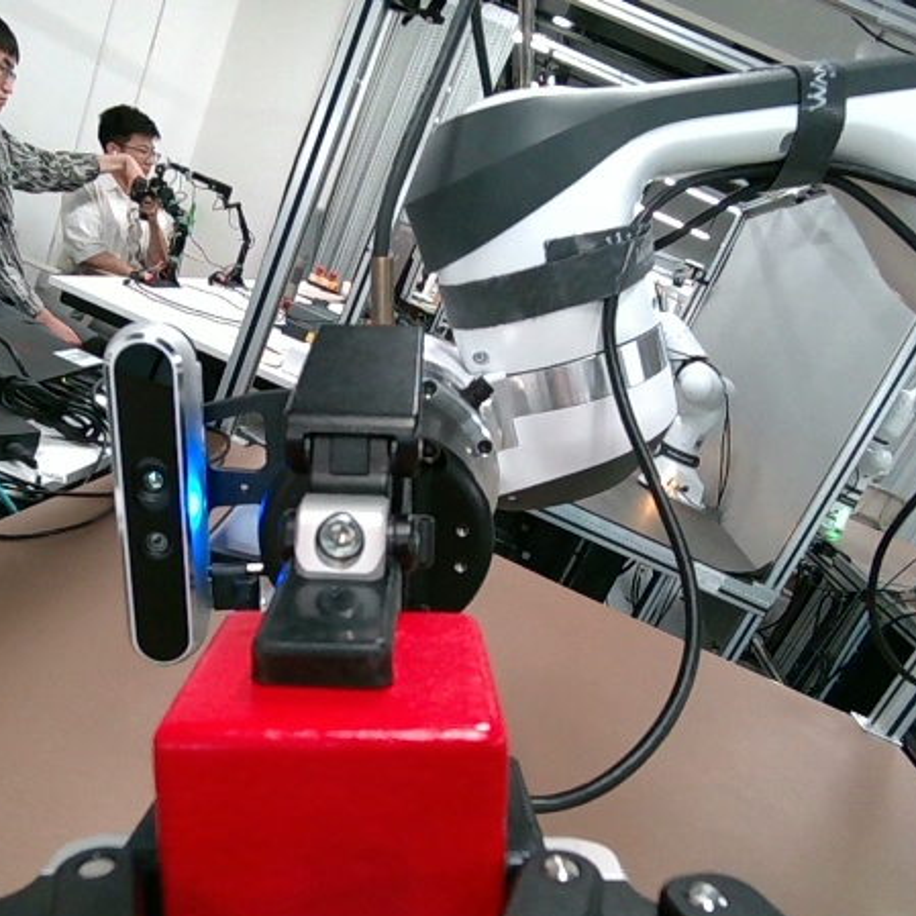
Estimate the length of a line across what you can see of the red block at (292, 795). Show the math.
True size ≈ 4.7 cm
Endpoints: (158, 795), (504, 795)
Size in the image = 504 - 158 = 346 px
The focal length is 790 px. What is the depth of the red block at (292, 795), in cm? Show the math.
Depth = focal length * true size / size in the image = 790 * 4.7 / 346 = 10.7 cm
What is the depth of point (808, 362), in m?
2.357
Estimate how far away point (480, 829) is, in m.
0.107
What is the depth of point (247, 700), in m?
0.111
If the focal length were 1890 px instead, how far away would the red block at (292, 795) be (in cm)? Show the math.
Depth = focal length * true size / size in the image = 1890 * 4.7 / 346 = 25.7 cm
